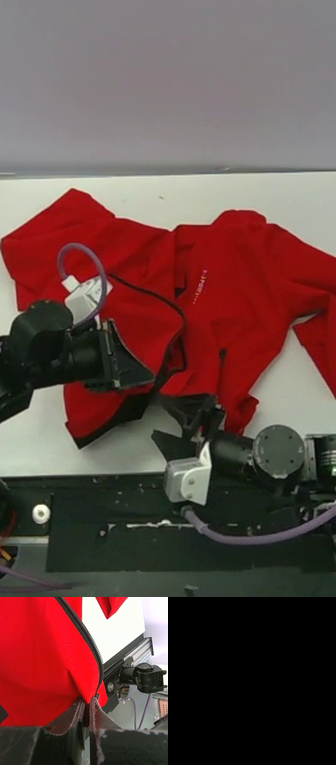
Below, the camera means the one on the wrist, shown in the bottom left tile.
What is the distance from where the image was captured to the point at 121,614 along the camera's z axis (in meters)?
0.530

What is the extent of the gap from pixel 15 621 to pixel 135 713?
60.4 cm

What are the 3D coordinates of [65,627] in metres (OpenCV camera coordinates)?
(-0.019, -0.056, 0.161)

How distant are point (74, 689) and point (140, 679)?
352 millimetres

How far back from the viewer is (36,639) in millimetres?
179

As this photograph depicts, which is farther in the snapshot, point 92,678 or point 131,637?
point 131,637

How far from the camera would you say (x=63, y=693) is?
154mm

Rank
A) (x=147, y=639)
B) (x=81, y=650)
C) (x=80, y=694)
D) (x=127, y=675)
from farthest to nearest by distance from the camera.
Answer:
(x=147, y=639)
(x=127, y=675)
(x=81, y=650)
(x=80, y=694)

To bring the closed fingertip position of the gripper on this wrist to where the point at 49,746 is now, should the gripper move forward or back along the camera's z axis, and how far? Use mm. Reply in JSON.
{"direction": "back", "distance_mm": 106}

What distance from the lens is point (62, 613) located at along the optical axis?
0.534 ft

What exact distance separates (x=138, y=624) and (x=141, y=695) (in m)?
0.316

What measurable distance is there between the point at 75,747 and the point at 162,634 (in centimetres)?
74.2

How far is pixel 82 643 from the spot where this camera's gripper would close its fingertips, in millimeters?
58

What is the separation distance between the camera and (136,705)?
666mm

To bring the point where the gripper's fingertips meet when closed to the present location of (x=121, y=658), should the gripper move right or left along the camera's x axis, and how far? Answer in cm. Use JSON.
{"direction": "right", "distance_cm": 13.4}

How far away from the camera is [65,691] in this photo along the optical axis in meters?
0.151

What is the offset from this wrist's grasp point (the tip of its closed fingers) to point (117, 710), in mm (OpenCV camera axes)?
(120, 91, 405)

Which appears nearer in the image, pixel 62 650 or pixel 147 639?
pixel 62 650

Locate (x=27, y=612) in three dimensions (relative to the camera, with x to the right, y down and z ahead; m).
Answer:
(-0.067, -0.082, 0.186)

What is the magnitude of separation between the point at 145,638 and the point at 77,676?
675mm

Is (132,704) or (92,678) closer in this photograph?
(92,678)

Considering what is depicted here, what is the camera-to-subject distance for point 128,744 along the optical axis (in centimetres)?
3.0

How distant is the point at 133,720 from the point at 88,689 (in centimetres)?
59.1

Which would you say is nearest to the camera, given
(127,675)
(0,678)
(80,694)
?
(80,694)

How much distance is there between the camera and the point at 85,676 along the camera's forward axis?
14.4cm

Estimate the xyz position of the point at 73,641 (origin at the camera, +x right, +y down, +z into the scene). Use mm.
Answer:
(-11, -41, 158)

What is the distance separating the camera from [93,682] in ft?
0.479
